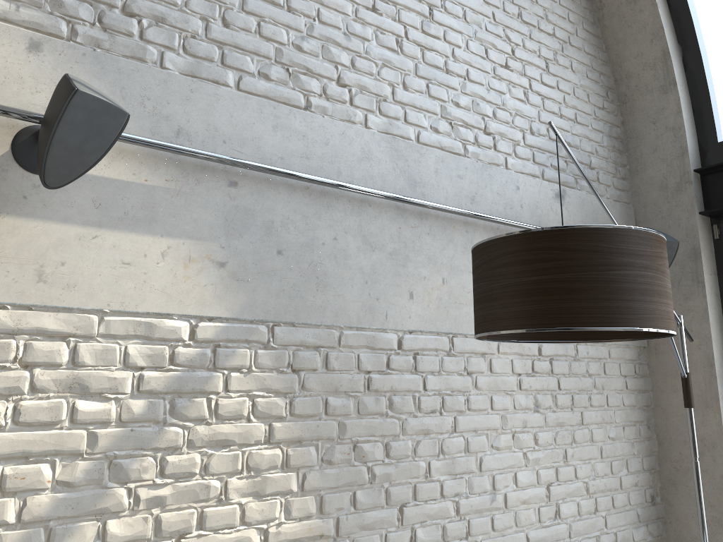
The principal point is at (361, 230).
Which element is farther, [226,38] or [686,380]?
[686,380]

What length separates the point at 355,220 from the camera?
7.71ft

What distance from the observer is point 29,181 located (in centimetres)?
171

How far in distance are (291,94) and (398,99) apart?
1.70ft

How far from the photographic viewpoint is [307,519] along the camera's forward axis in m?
2.01

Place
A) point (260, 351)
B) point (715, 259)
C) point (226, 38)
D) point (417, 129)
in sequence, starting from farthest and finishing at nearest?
1. point (715, 259)
2. point (417, 129)
3. point (226, 38)
4. point (260, 351)

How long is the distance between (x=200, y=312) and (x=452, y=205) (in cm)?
121

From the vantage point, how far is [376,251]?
2381mm

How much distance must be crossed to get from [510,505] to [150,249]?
1765 millimetres

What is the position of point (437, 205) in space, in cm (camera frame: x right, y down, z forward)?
(31, -10, 254)

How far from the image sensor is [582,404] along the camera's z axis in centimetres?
294

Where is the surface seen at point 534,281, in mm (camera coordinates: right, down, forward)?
(455, 135, 1639)

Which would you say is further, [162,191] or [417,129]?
[417,129]

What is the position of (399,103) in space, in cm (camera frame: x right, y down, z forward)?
(16, -53, 261)

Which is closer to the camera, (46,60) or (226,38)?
(46,60)

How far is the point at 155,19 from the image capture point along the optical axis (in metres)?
2.03

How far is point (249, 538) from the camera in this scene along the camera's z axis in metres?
1.88

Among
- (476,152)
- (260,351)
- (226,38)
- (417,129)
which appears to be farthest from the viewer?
(476,152)

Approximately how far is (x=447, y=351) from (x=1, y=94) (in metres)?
1.77

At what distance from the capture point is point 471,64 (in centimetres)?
293

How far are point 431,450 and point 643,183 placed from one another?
6.79 feet

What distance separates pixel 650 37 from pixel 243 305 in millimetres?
2817

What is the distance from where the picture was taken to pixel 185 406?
185 centimetres
